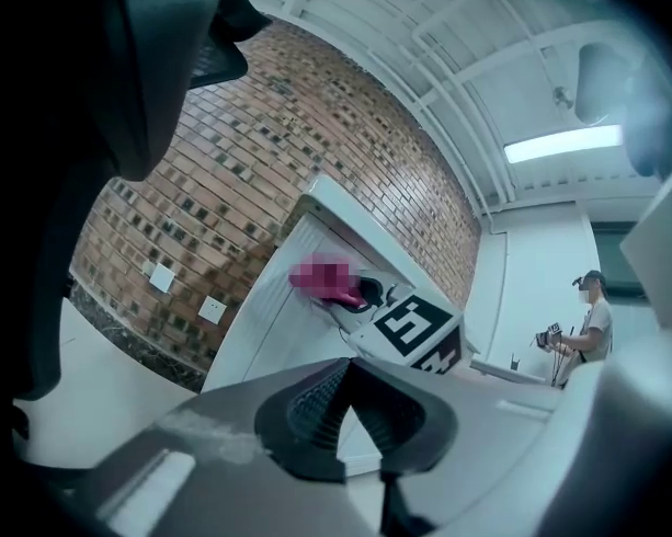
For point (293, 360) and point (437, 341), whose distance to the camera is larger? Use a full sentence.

Of point (293, 360) and point (437, 341), the more distant from the viewpoint is point (293, 360).

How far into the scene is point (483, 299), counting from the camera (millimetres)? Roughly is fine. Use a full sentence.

The distance between the camera and point (483, 299) comes out to 1408 mm.

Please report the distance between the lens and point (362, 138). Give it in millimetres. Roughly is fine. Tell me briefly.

Point (362, 138) appears at a camera distance of 889 mm.

